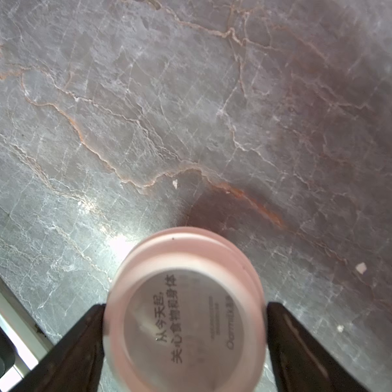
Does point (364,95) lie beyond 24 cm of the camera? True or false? false
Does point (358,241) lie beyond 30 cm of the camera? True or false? false
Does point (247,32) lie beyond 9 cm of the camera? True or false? true
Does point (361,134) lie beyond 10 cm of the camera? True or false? true
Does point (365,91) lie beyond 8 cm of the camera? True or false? true
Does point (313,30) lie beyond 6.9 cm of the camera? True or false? true
